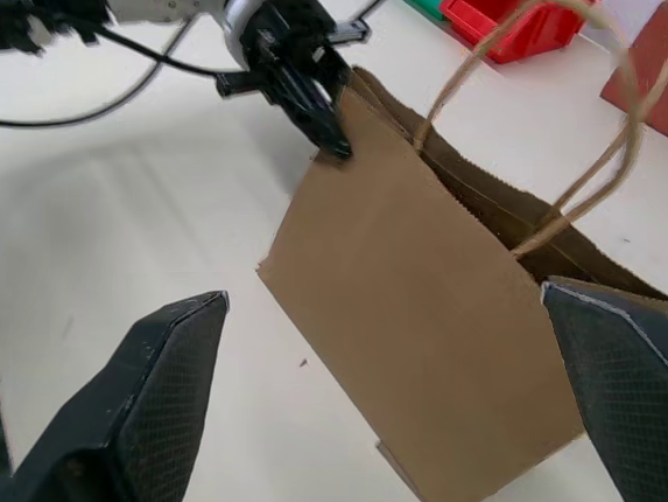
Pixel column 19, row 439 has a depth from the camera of 25.5 centimeters.
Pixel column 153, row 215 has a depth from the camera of 35.8 centimeters.
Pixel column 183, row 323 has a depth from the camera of 7.9 centimeters.
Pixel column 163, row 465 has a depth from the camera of 6.8 centimeters.
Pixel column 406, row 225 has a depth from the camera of 23.5 centimeters.
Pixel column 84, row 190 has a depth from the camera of 36.3 centimeters.
